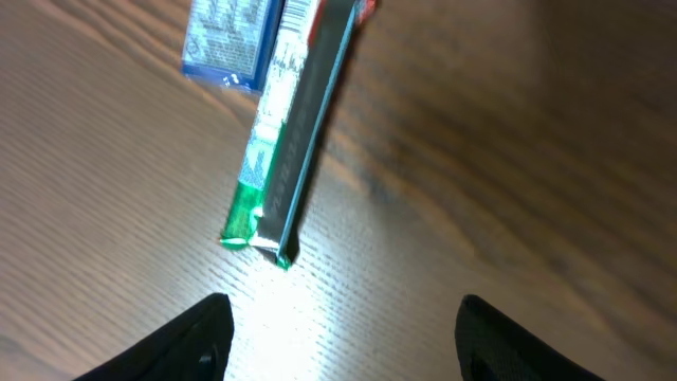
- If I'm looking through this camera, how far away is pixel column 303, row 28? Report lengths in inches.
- Approx. 5.9 in
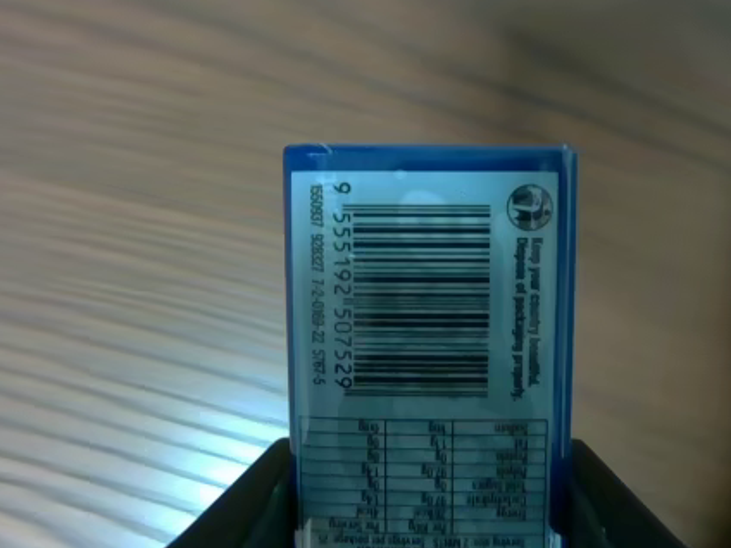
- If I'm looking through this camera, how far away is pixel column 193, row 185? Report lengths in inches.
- Approx. 8.5 in
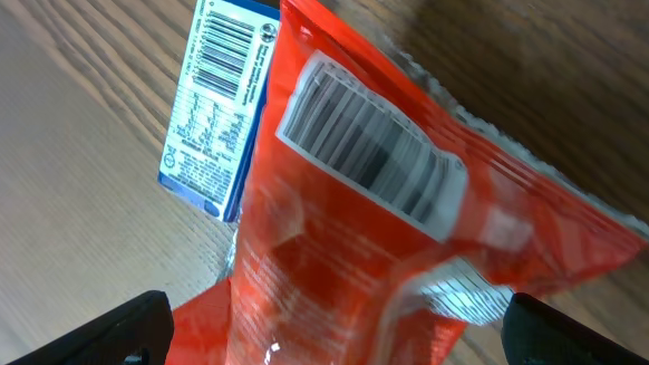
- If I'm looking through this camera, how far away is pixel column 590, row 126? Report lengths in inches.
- Approx. 4.1 in
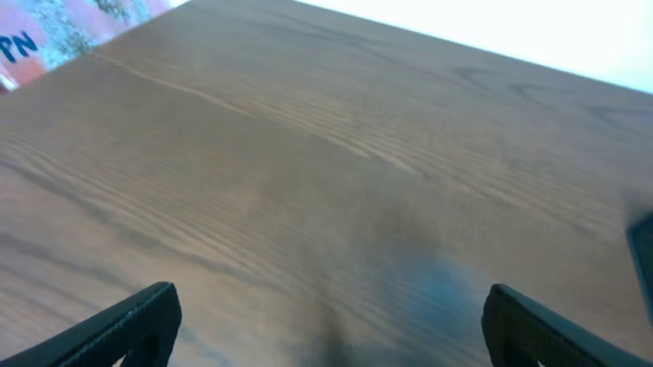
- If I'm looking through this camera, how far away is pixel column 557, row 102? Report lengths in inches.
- Approx. 19.1 in
